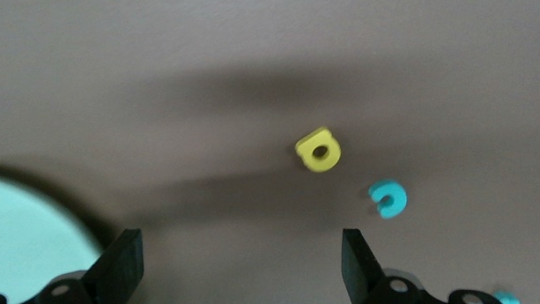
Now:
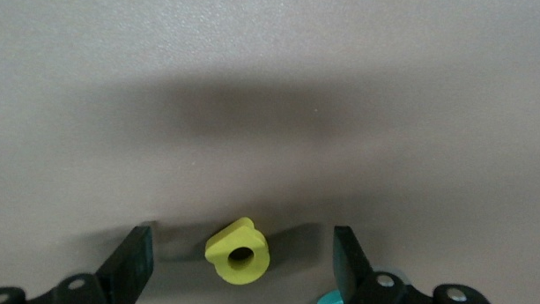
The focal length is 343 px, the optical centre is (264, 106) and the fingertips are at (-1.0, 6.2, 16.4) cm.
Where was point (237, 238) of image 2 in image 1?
[317, 139]
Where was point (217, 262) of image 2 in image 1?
[304, 155]
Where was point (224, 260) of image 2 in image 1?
[309, 155]
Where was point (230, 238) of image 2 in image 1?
[313, 139]
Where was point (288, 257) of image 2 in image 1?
[349, 159]
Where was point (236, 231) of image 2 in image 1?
[317, 135]
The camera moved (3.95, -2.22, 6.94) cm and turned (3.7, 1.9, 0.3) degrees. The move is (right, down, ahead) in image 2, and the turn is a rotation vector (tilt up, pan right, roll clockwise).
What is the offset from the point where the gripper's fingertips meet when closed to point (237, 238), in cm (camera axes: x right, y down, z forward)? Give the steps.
In image 1: (317, 139)
Lens distortion: small
Corrected for the turn = (317, 139) rotated by (-3.7, -1.9, -0.3) degrees = (306, 161)
Shift in y = 161 - 238 = -77 px
Pixels from centre = 161 - 106 = 55 px
Depth = (focal length * move down - pixels from centre * move ahead) / shift = (343 * (-2.22) - 55 * 6.94) / (-77) = (-761.46 - 381.7) / (-77) = -1143.16 / (-77) = 14.8 cm
Right of the camera = (x - centre x) * depth / focal length = (237 - 264) * 14.8 / 343 = -1.2 cm
Down from the camera = (y - centre y) * depth / focal length = (238 - 106) * 14.8 / 343 = 5.7 cm
From the fingertips = (right, down, depth) - fingertips = (-1.2, 5.7, 14.8) - (-1.0, 6.2, 16.4) = (-0.2, -0.5, -1.6) cm
Would closing now pinch that exact spot? yes
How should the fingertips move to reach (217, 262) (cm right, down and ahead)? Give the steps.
In image 1: (304, 155)
Lens distortion: small
Corrected for the turn = (304, 155) rotated by (-3.7, -1.9, -0.3) degrees = (293, 177)
Shift in y = 177 - 262 = -85 px
Pixels from centre = 177 - 106 = 71 px
Depth = (focal length * move down - pixels from centre * move ahead) / shift = (343 * (-2.22) - 71 * 6.94) / (-85) = (-761.46 - 492.74) / (-85) = -1254.2 / (-85) = 14.8 cm
Right of the camera = (x - centre x) * depth / focal length = (217 - 264) * 14.8 / 343 = -2.0 cm
Down from the camera = (y - centre y) * depth / focal length = (262 - 106) * 14.8 / 343 = 6.7 cm
From the fingertips = (right, down, depth) - fingertips = (-2.0, 6.7, 14.8) - (-1.0, 6.2, 16.4) = (-1.0, 0.5, -1.6) cm
Would closing now pinch that exact spot? yes
